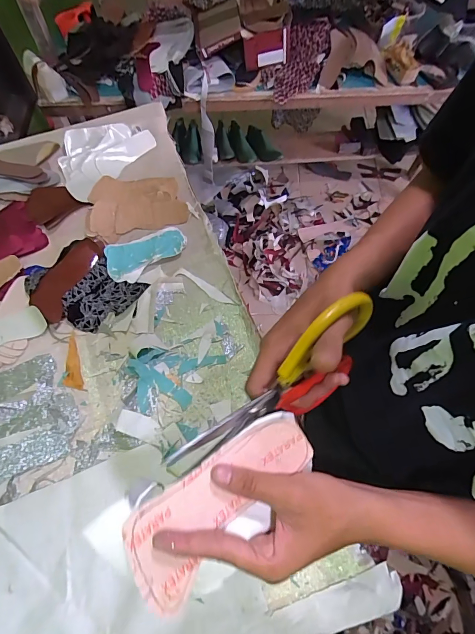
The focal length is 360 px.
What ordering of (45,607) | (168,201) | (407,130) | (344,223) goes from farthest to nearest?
(344,223) → (407,130) → (168,201) → (45,607)

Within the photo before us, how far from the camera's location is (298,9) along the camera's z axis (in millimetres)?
1356

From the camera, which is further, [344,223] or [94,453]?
[344,223]

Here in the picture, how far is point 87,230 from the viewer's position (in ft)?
2.597

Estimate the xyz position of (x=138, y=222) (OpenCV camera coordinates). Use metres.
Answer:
(-0.228, -0.216, 0.823)

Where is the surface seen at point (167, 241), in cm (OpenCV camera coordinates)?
(-15.5, -16.5, 78.8)

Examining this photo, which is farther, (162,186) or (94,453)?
(162,186)

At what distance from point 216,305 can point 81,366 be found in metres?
0.293

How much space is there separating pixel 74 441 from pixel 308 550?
1.682 ft

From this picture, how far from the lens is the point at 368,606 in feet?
1.772

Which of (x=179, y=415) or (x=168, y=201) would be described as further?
(x=168, y=201)

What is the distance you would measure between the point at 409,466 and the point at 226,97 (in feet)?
4.023

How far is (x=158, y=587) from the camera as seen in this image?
247 mm

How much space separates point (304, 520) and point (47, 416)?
0.537 metres

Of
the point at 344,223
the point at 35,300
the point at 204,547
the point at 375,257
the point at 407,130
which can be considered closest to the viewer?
the point at 204,547

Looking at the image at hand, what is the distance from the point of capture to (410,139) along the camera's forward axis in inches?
57.59

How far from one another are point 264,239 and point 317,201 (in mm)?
371

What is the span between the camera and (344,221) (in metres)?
1.784

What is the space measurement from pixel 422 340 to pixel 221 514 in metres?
0.208

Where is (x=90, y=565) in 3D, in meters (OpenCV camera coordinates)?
(-0.236, 0.398, 0.548)

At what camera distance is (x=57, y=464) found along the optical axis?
0.610 meters

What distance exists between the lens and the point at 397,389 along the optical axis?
1.007 feet

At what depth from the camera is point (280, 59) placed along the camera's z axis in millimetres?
1182
